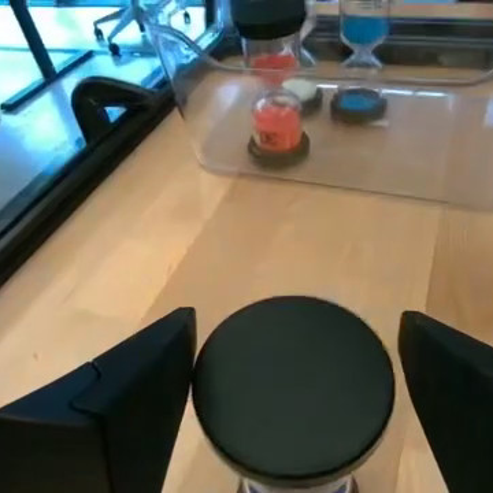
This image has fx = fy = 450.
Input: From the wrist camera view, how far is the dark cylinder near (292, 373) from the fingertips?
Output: 14 millimetres
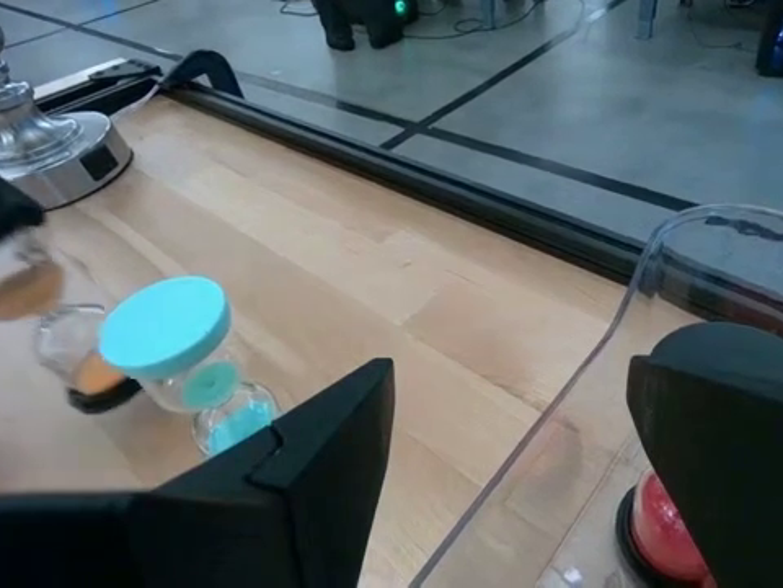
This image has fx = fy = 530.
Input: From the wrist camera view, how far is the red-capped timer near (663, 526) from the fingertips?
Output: 106 millimetres
